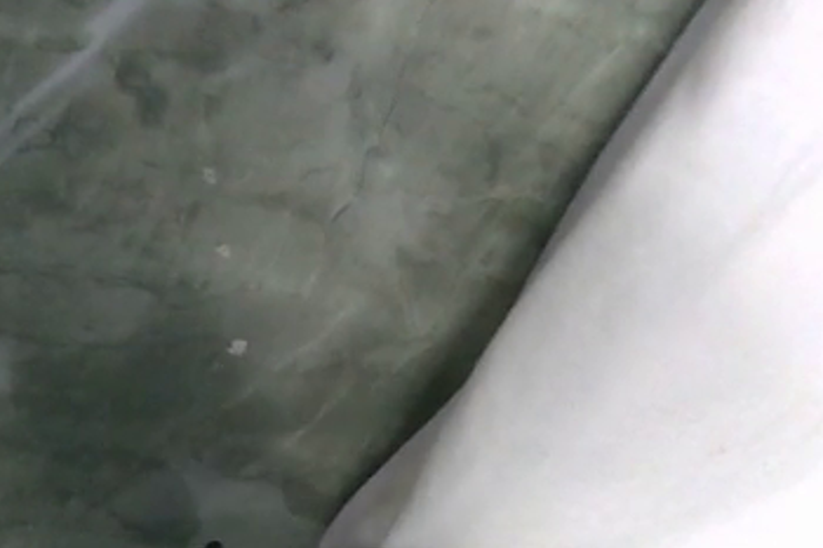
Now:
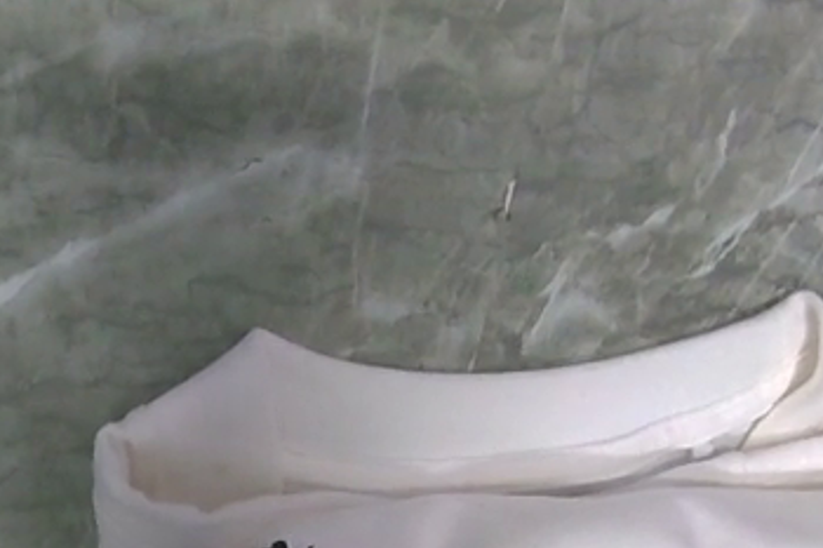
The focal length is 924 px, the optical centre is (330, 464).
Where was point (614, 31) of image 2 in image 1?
out of view
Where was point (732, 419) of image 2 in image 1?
out of view
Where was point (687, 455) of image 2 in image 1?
out of view
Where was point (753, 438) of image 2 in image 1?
out of view
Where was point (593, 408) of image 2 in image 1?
out of view
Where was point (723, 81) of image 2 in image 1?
out of view
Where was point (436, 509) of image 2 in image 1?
out of view
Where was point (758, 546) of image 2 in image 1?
out of view
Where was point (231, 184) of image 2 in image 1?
out of view
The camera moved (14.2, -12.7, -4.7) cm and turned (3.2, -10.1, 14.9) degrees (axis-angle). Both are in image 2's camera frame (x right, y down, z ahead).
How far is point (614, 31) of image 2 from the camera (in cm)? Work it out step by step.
In image 1: out of view, so can't triangulate
Depth: about 18.3 cm
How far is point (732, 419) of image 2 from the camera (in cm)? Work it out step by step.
In image 1: out of view, so can't triangulate
Depth: about 23.3 cm
